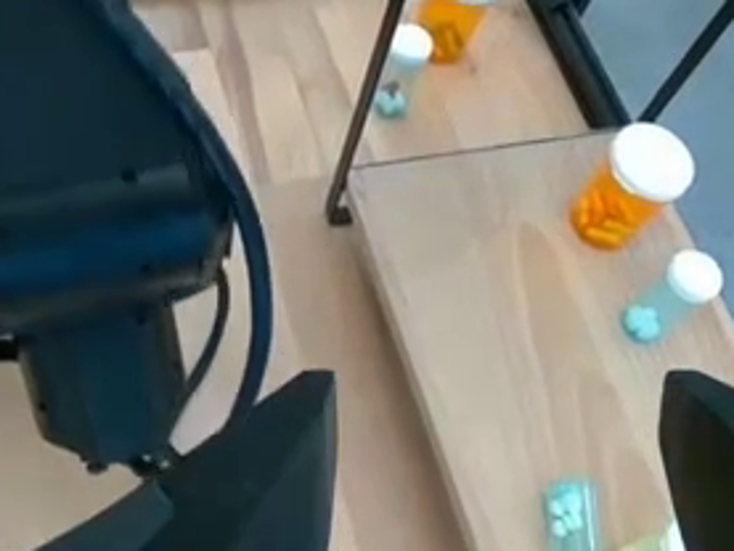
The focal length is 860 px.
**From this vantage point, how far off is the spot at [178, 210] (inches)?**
Somewhere near 9.1 inches.

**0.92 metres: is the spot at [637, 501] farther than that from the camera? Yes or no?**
no

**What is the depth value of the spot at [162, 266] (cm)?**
Depth: 23.6 centimetres.

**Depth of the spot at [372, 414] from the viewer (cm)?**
Maybe 46.1 centimetres.

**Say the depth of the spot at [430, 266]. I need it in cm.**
Around 46.0 centimetres.

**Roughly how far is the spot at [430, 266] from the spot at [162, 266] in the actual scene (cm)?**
Estimated: 24.1 centimetres.

